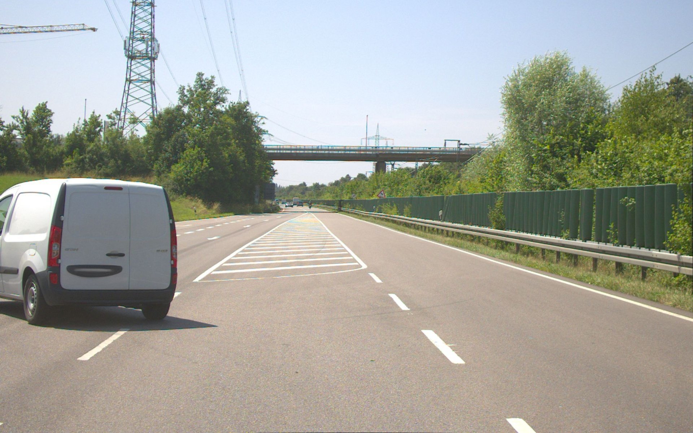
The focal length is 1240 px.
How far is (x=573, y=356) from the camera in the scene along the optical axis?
12.4 metres

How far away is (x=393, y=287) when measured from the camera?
72.0 ft

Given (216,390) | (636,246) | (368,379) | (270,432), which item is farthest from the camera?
(636,246)

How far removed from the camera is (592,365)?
11835 millimetres

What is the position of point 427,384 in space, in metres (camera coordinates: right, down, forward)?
(0.69, 1.44, 10.36)

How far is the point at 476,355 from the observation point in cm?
1241

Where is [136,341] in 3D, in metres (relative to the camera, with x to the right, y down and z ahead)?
(-2.23, 1.39, 13.31)

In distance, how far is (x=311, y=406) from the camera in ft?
30.3

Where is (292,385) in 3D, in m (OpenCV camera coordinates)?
(-0.43, 1.43, 10.26)

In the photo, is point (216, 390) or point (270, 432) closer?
point (270, 432)

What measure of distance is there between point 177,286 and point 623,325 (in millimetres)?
5670

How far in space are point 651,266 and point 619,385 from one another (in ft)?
47.5

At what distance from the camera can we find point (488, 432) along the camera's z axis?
27.0 feet

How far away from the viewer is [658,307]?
18.6 meters

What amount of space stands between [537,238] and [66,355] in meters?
24.0

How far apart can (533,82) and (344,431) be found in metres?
40.9

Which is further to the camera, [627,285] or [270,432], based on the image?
[627,285]

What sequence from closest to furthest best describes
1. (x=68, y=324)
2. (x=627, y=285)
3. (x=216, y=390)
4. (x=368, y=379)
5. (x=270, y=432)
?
(x=270, y=432), (x=216, y=390), (x=368, y=379), (x=68, y=324), (x=627, y=285)

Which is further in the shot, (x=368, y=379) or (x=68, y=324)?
(x=68, y=324)

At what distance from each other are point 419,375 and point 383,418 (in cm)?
220

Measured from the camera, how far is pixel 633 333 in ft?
48.6

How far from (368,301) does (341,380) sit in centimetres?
841

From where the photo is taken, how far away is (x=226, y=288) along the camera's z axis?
21.3 m
